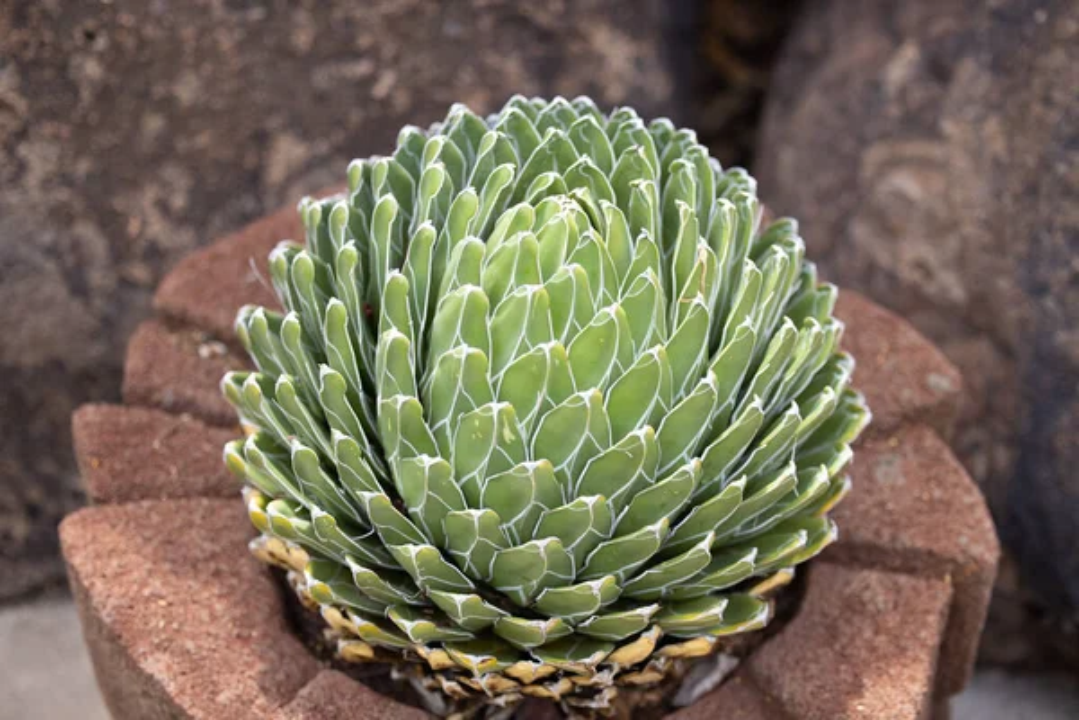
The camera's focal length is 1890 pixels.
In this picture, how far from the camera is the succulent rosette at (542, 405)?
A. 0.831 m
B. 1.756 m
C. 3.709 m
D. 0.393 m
A. 0.831 m
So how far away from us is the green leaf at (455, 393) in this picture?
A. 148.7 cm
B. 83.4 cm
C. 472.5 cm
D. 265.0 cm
B. 83.4 cm
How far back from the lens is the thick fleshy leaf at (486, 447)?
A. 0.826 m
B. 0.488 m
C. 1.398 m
A. 0.826 m
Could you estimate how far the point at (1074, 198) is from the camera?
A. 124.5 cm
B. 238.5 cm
A. 124.5 cm
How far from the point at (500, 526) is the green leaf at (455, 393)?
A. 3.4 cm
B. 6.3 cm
B. 6.3 cm
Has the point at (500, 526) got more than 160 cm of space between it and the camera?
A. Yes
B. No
B. No
